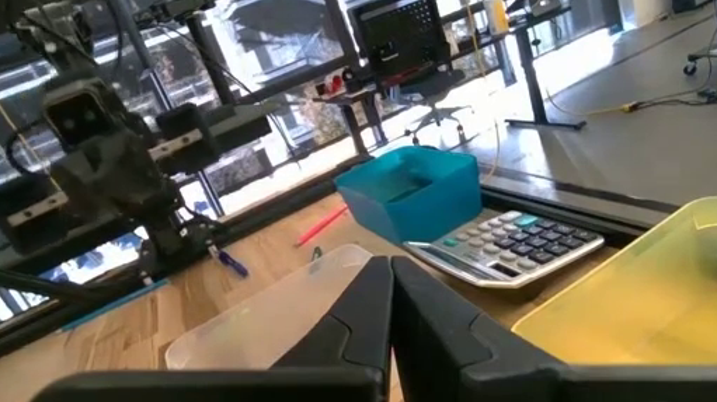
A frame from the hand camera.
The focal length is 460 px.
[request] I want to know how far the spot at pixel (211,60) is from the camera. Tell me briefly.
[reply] Maybe 1.50 m.
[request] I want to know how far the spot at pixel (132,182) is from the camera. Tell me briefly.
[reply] Maybe 0.39 m.
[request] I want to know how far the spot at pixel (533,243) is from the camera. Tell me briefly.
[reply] Maybe 0.41 m.
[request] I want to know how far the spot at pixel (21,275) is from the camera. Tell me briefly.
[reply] Maybe 0.65 m.
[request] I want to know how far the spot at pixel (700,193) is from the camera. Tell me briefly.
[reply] Maybe 1.88 m.
